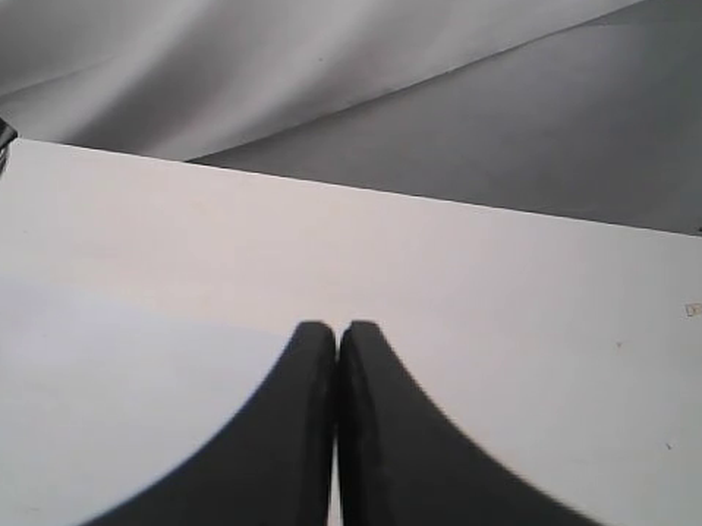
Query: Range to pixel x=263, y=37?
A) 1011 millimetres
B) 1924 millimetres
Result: A
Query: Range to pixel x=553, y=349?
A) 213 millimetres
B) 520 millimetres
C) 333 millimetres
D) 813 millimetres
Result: B
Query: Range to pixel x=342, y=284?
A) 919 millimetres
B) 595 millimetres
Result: B
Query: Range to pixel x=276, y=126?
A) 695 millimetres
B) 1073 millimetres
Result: B
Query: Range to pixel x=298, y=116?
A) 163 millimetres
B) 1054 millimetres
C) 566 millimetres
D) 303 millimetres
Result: B
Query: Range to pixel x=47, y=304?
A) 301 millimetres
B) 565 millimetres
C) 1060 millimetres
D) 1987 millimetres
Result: B
